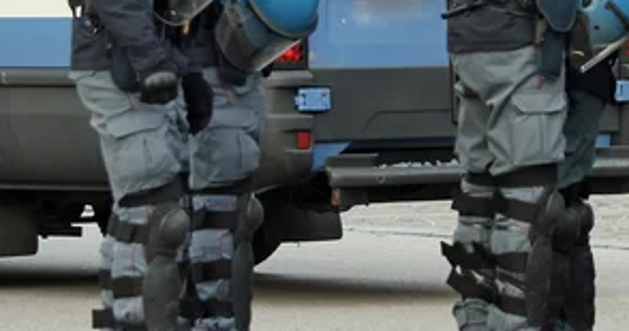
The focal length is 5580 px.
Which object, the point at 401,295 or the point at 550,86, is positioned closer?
the point at 550,86

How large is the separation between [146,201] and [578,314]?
330cm

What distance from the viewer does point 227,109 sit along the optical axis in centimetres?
1722

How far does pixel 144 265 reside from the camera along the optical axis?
16.2 meters

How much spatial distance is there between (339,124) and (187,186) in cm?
519

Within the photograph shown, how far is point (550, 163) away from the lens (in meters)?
17.7

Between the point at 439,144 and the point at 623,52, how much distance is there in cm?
116

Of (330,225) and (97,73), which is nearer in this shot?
(97,73)

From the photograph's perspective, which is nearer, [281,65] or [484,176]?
[484,176]

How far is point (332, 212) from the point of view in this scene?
78.5ft

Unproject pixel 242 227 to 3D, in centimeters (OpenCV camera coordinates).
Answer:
(-23, 20, 1768)

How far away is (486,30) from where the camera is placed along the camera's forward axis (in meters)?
17.7

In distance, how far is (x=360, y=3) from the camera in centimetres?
2267

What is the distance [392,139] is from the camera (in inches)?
896

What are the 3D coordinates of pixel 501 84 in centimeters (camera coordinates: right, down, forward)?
(59, -26, 1763)

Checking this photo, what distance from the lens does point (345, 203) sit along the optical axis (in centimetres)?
2249

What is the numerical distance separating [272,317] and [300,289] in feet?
8.15

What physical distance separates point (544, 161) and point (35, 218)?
684 centimetres

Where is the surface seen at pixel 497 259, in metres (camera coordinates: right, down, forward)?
(0.58, 0.30, 17.77)

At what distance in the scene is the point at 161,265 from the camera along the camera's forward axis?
16.1m

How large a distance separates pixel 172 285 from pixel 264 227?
814 cm
